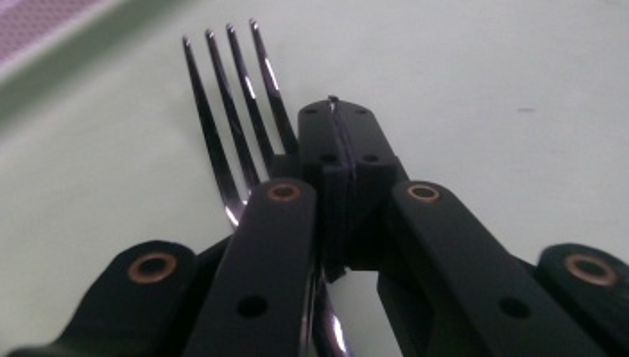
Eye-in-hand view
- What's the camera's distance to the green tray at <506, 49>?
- 127 millimetres
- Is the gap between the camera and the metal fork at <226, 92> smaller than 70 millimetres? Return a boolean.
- False
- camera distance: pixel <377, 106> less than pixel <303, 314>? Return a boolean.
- False
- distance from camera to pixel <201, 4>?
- 104 millimetres
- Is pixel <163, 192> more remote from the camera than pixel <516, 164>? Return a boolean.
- False
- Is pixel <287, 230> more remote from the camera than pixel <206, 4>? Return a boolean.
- False
